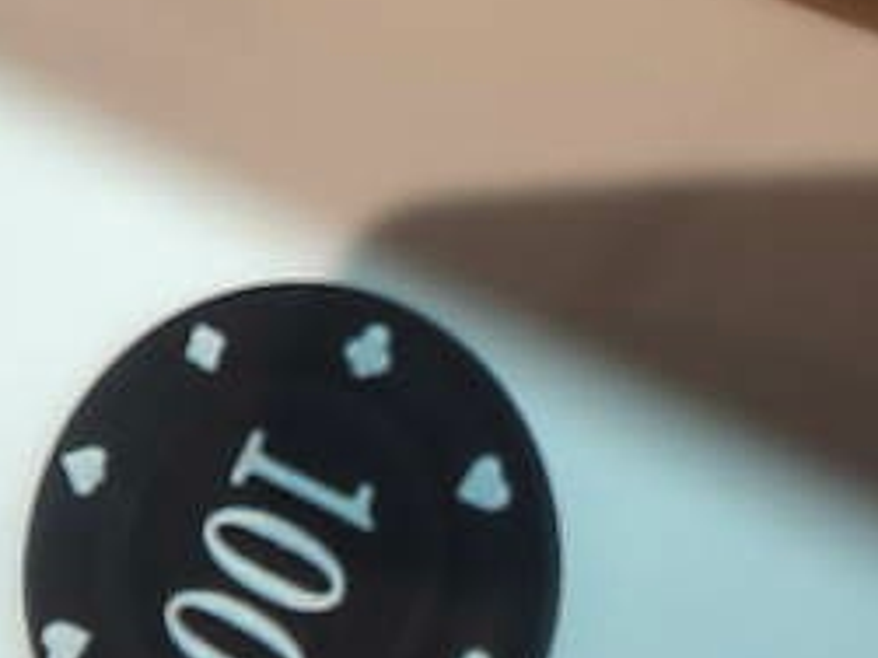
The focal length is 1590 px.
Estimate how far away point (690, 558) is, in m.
0.099
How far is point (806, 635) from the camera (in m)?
0.096
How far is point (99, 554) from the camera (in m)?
0.111
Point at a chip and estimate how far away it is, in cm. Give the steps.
Position in the image: (292, 565)
Edges: (38, 488), (546, 647)
Size in the image = √((546 - 38)² + (647 - 488)²) = 532 px
Actual size ≈ 3.8 cm
Distance = focal length · actual size / size in the image = 1590 · 3.8 / 532 = 11.4 cm
